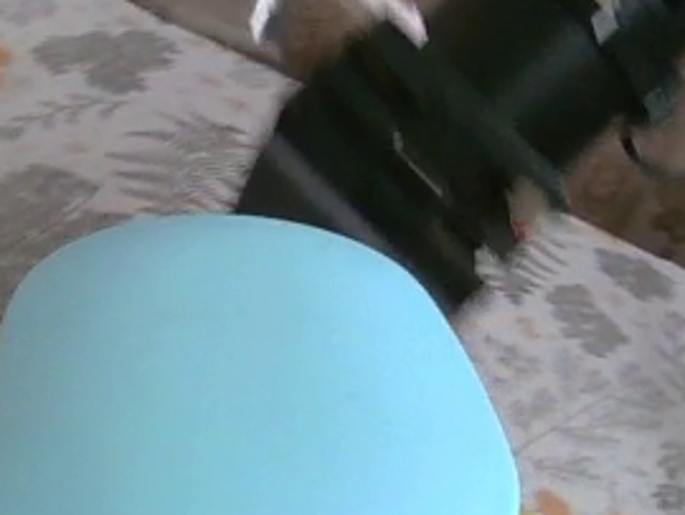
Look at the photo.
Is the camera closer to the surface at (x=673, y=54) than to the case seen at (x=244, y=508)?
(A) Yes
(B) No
(B)
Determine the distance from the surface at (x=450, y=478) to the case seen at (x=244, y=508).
1.5 cm
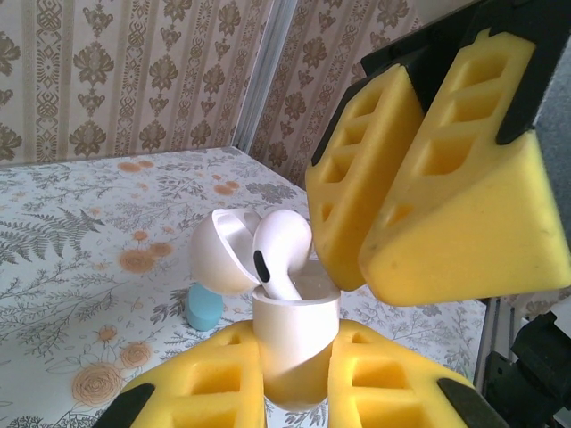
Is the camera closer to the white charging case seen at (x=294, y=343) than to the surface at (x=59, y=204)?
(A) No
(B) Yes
(B)
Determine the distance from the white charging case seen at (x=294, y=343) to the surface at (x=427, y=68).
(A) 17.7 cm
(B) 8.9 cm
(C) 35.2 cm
(B)
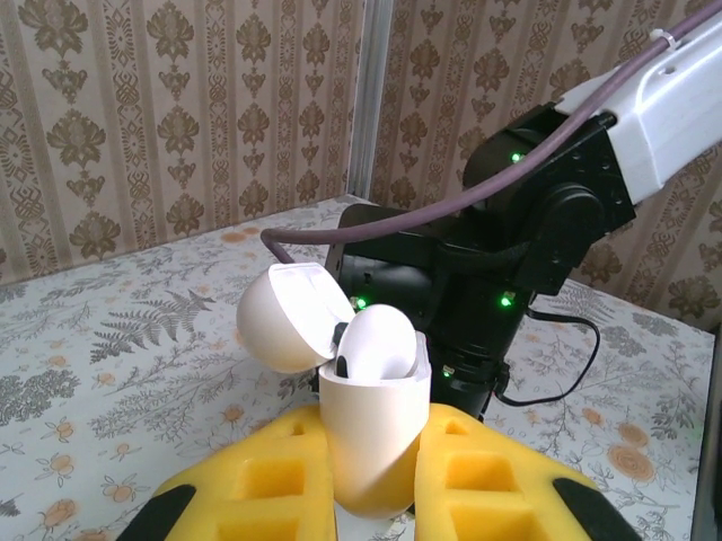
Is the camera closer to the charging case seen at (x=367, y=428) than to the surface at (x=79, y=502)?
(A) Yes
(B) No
(A)
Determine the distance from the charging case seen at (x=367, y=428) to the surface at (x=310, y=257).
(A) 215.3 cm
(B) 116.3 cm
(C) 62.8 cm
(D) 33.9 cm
(C)
